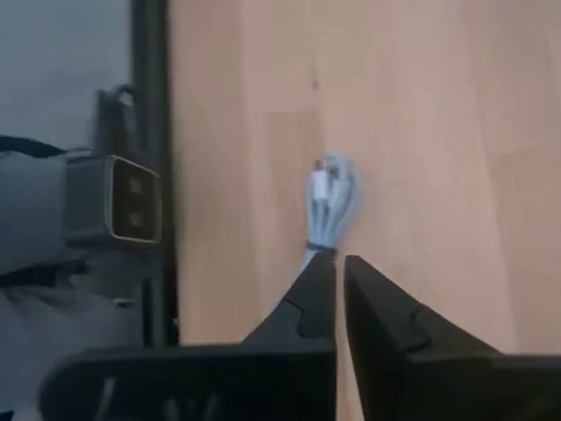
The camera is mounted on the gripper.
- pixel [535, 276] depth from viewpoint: 194 mm
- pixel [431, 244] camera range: 206 mm
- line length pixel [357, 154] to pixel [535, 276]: 119 mm
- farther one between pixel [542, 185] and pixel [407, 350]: pixel [542, 185]
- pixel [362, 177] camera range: 220 mm
